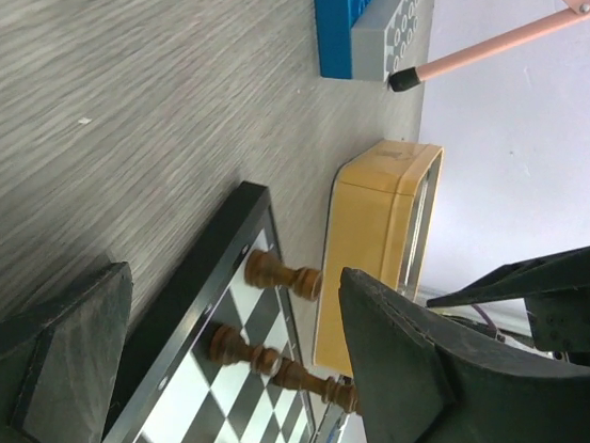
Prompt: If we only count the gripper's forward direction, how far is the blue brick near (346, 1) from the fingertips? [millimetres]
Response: 156 millimetres

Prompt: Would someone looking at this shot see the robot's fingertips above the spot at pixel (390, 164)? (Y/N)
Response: N

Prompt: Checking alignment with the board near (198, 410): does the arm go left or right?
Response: Left

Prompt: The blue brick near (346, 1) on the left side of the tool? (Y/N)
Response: N

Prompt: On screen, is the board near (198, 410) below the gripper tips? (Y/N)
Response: Y

